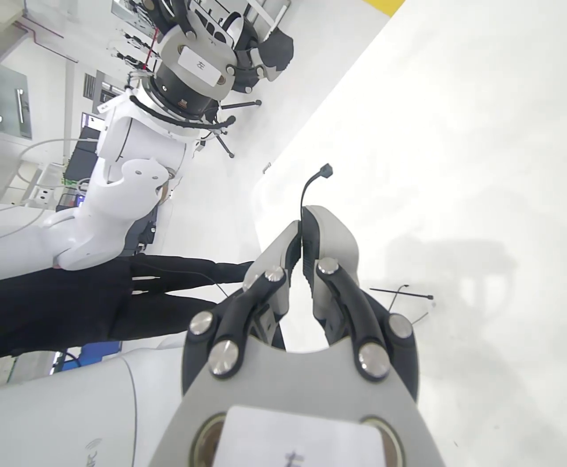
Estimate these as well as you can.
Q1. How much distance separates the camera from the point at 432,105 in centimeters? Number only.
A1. 28.3

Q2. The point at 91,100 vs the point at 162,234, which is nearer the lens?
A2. point at 162,234

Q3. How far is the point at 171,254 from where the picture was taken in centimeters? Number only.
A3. 320.8

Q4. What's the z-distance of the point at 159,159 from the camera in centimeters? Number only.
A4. 27.8

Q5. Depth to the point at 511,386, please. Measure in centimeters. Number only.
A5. 18.8

